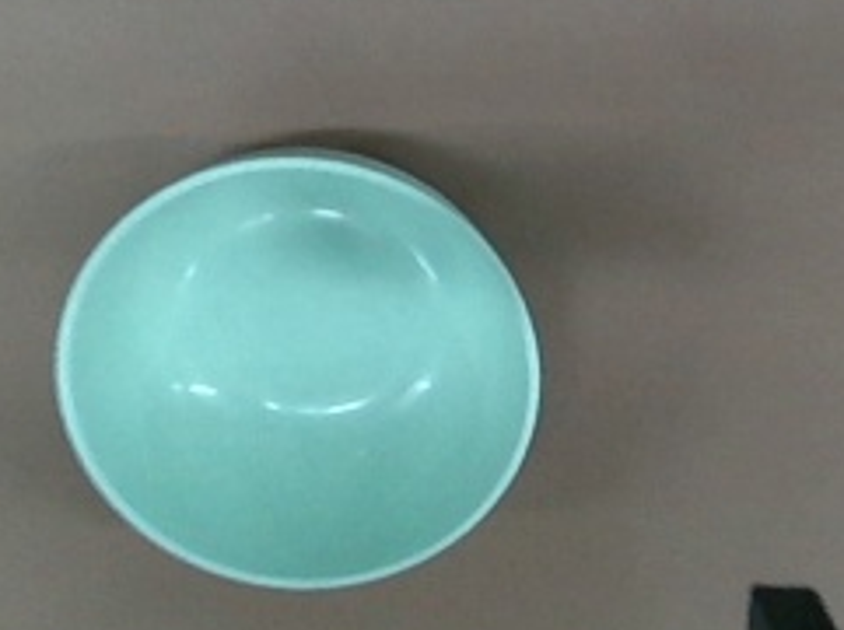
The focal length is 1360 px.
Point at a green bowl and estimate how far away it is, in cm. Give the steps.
Position in the image: (302, 372)
Opposite edges: (74, 447), (523, 298)
Span in the image = sqrt((523 - 74)^2 + (447 - 298)^2) = 473 px
Real span: about 13.5 cm
Depth = focal length * real span / span in the image = 1360 * 13.5 / 473 = 38.8 cm
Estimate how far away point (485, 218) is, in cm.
42.3
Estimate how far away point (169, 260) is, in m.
0.41
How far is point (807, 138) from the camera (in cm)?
41.5
